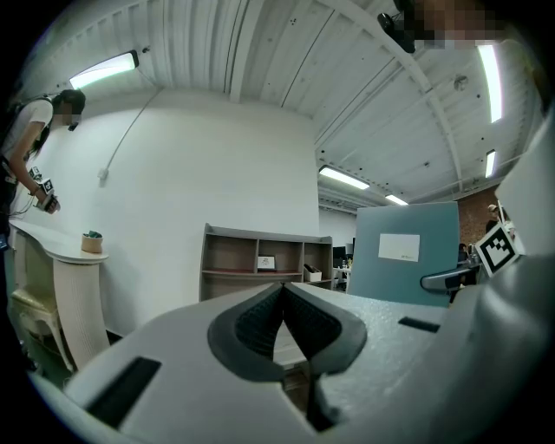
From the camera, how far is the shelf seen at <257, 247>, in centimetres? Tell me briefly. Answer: The shelf seen at <257, 247> is at a depth of 73.3cm.
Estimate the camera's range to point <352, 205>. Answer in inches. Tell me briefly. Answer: Relative to the camera, point <352, 205> sits at a depth of 159.1in.
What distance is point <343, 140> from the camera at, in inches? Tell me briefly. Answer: In camera coordinates, point <343, 140> has a depth of 66.6in.
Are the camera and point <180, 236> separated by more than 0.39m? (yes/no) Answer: yes
